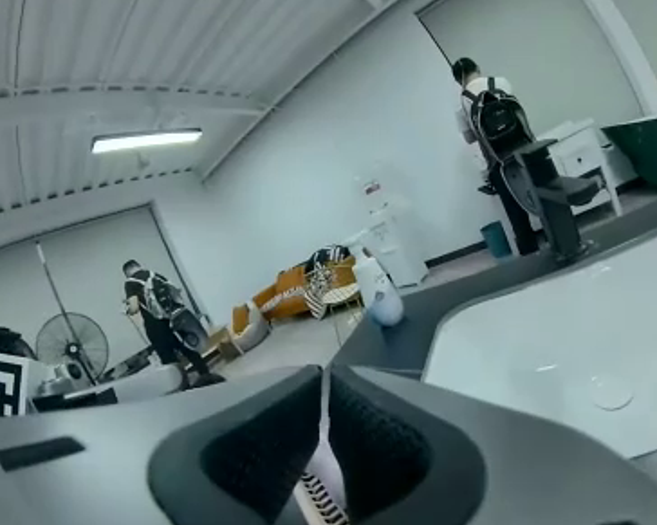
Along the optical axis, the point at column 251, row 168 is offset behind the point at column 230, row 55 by 1.63 m.
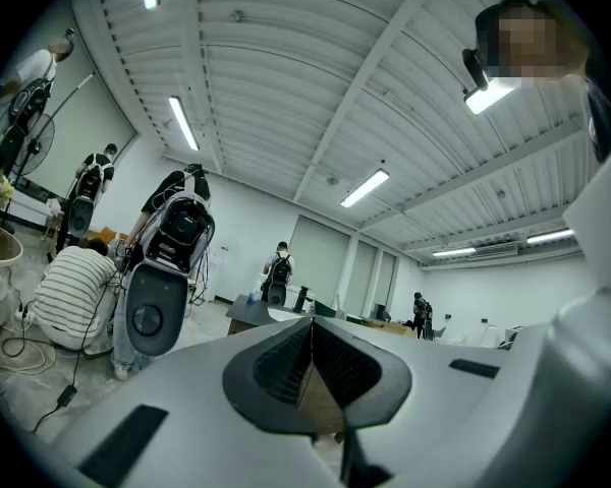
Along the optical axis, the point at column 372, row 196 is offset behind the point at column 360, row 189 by 0.58 m.
